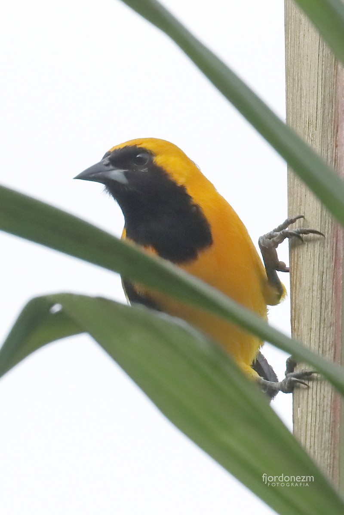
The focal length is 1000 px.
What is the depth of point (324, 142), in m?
0.29
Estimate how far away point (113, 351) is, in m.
0.20
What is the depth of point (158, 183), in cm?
46.5
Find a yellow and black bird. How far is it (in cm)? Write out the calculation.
Pixel: (195, 243)
Opposite edges: (121, 144), (300, 381)
Size in the image = √((300 - 121)² + (381 - 144)²) = 297 px
Actual size ≈ 13.2 cm
Distance from the camera = focal length · actual size / size in the image = 1000 · 13.2 / 297 = 44.4 cm
